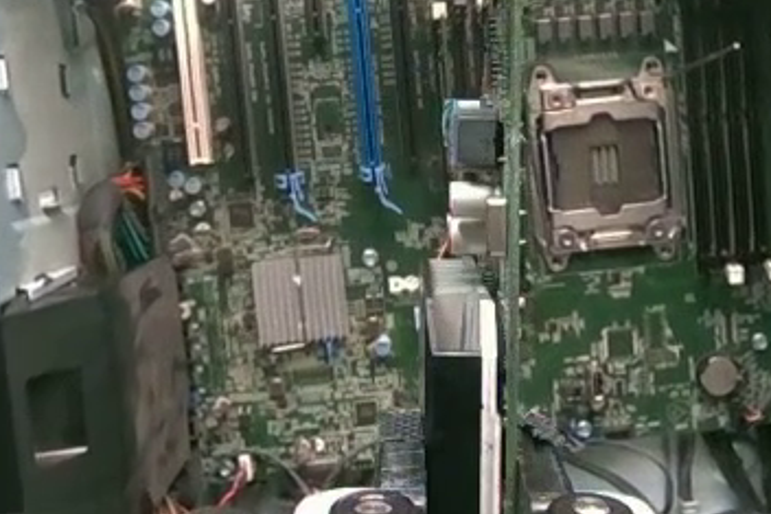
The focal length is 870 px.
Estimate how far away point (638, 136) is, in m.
0.432
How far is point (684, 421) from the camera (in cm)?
44.5
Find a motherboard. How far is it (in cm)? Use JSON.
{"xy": [312, 92], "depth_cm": 42.5}
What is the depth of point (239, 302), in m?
0.429
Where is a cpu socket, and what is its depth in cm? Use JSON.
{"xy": [605, 162], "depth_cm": 43.2}
